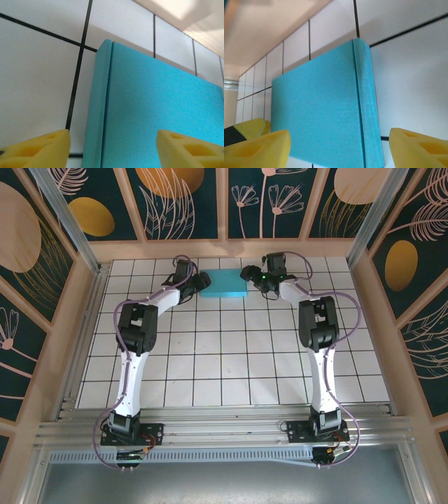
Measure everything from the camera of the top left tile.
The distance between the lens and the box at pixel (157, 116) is 136 millimetres.
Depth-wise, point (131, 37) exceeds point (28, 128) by 77 millimetres.
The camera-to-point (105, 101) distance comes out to 110 millimetres.
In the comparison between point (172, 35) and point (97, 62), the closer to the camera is point (97, 62).
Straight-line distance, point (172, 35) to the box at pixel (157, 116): 153 millimetres.
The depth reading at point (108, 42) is 124 millimetres.
